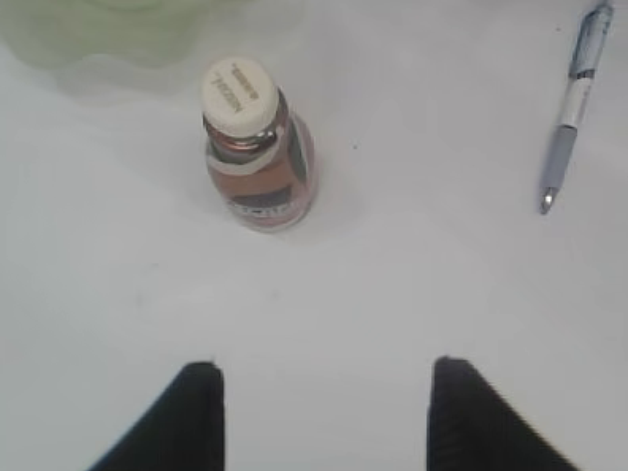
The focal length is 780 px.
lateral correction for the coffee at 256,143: left
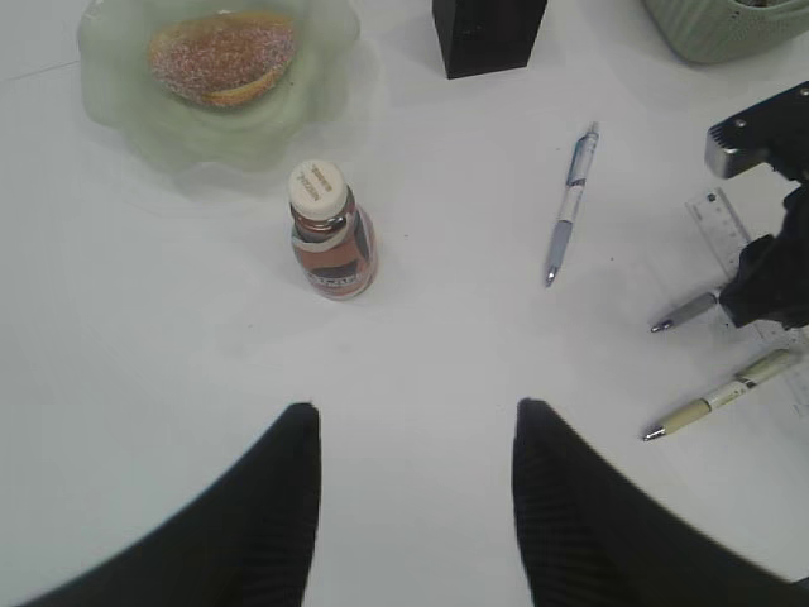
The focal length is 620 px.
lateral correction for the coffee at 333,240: left
